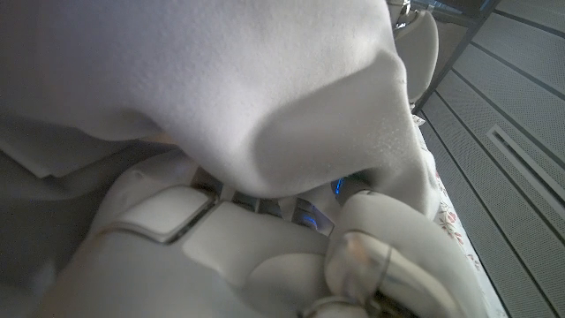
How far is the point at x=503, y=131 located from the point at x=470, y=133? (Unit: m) I'd say 0.210 m.
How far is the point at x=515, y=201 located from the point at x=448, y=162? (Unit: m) I'd say 0.518 m.
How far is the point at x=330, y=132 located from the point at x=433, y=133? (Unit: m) I'd say 2.248 m.
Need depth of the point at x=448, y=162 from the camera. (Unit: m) 1.633 m or so.
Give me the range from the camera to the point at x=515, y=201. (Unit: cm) 116.7 cm.
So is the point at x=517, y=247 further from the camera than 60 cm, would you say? Yes.
